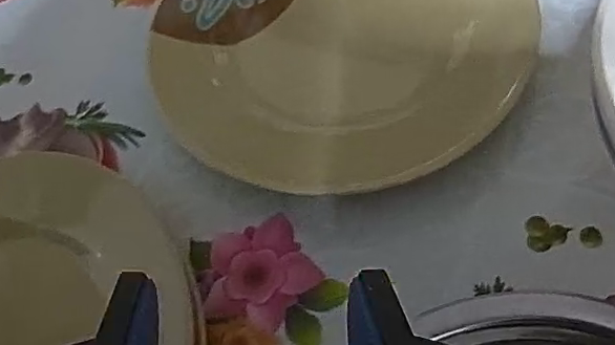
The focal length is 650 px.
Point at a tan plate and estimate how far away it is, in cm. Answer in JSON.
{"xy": [350, 41], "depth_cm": 24.5}
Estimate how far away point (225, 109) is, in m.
0.234
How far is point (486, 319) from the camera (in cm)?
14.3
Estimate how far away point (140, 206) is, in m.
0.208
